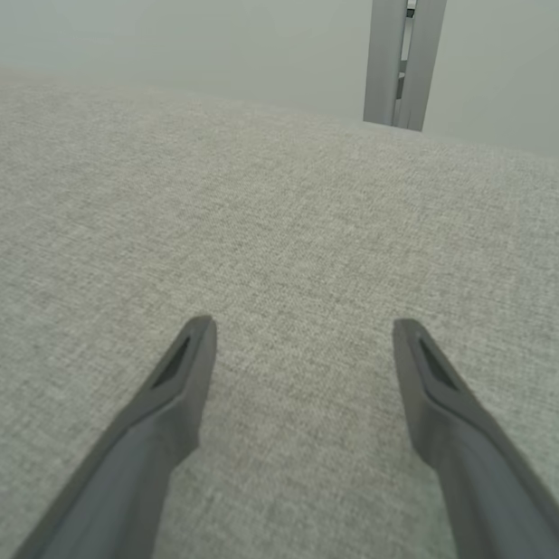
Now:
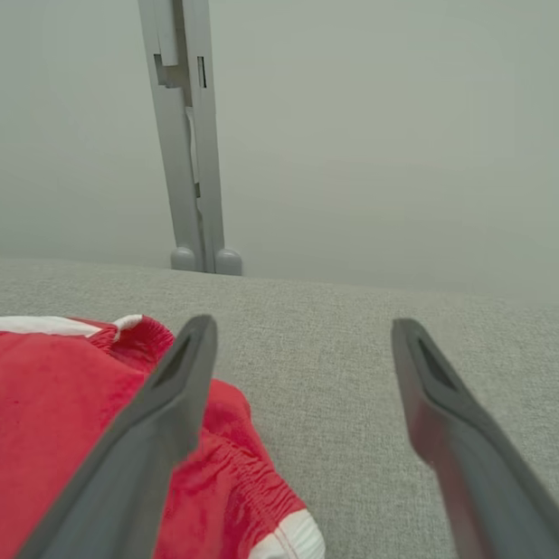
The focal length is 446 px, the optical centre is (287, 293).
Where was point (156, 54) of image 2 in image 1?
out of view
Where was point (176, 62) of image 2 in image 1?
out of view
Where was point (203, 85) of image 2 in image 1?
out of view
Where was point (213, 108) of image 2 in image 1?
out of view
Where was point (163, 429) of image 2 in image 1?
on the gripper
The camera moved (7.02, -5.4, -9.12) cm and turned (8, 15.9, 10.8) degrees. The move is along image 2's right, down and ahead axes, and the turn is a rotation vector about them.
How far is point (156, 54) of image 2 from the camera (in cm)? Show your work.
In image 1: out of view, so can't triangulate
Depth ≈ 54.0 cm
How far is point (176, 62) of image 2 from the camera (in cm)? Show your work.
In image 1: out of view, so can't triangulate
Depth ≈ 54.5 cm
